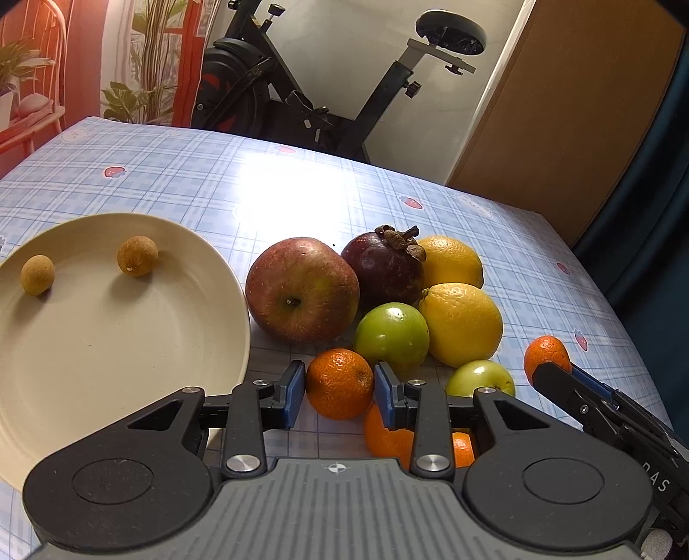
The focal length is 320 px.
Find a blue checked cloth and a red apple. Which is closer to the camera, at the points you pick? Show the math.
Blue checked cloth: pixel (247, 195), depth ≈ 29.6 cm
Red apple: pixel (302, 290), depth ≈ 16.5 cm
Comparison: 16.5 < 29.6
Closer to the camera: red apple
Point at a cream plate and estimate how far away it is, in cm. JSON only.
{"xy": [106, 343], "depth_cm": 15.2}
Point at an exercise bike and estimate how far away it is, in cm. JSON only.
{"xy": [240, 65], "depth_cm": 85.1}
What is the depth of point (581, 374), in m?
0.161
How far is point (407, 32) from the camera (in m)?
0.862
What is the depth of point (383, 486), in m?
0.054
